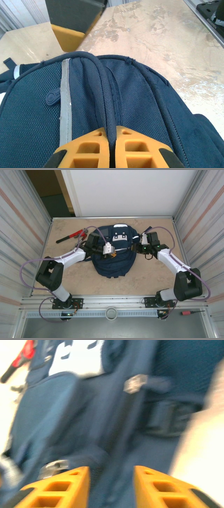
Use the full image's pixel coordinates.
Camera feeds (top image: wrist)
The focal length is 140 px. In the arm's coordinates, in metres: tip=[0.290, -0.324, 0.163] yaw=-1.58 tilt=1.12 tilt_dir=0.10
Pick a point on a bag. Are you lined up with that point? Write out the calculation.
Bag: at (147, 101)
Spot straight below the gripper: (111, 132)
Offset right in the image ≈ 0.028 m
Offset up in the image ≈ 0.025 m
Image right, in the arm's axes = (cos(yaw), sin(yaw)) = (cos(-1.58), sin(-1.58)) = (-0.009, -1.000)
Image up, in the arm's axes = (-sin(yaw), cos(yaw)) = (1.000, -0.009)
Move = offset right * image right + offset up * image up = 0.028 * (-0.009, -1.000) + 0.025 * (1.000, -0.009) = (0.025, -0.028) m
New position = tip + move = (0.290, -0.324) + (0.025, -0.028) = (0.315, -0.352) m
Length of the move = sqrt(0.025^2 + (-0.028)^2) = 0.038 m
Lined up (within 0.02 m)? 0.038 >= 0.02, so no
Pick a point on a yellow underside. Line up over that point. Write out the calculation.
Yellow underside: at (68, 38)
Spot straight below the gripper: (111, 132)
Offset right in the image ≈ -0.045 m
Offset up in the image ≈ 0.102 m
Image right, in the arm's axes = (cos(yaw), sin(yaw)) = (cos(-1.58), sin(-1.58)) = (-0.009, -1.000)
Image up, in the arm's axes = (-sin(yaw), cos(yaw)) = (1.000, -0.009)
Move = offset right * image right + offset up * image up = -0.045 * (-0.009, -1.000) + 0.102 * (1.000, -0.009) = (0.102, 0.044) m
New position = tip + move = (0.290, -0.324) + (0.102, 0.044) = (0.392, -0.280) m
Length of the move = sqrt(0.102^2 + 0.044^2) = 0.111 m
Lined up already (within 0.02 m)? 0.111 >= 0.02, so no
